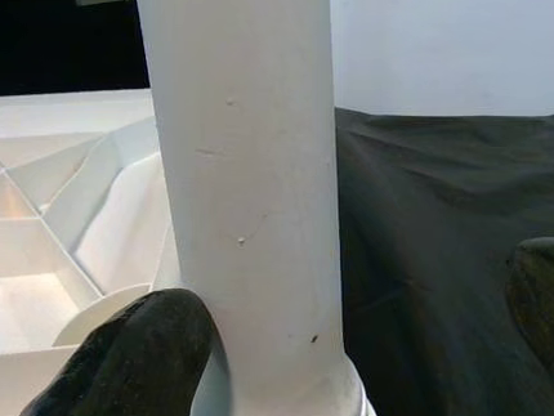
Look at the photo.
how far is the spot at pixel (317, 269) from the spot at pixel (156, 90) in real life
~46 mm
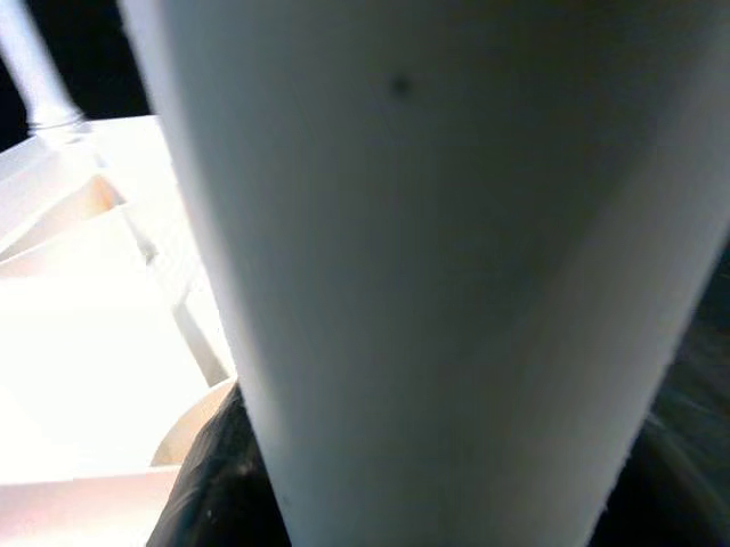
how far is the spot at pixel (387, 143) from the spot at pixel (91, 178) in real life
~430 mm
